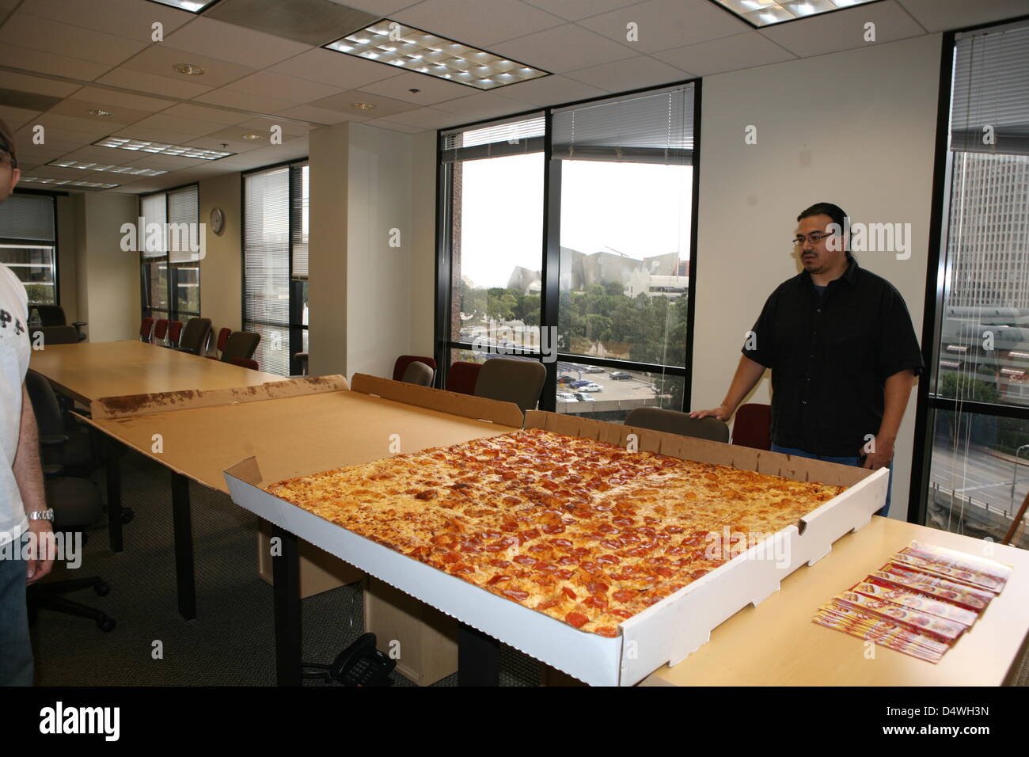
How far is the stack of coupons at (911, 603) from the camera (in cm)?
125.4
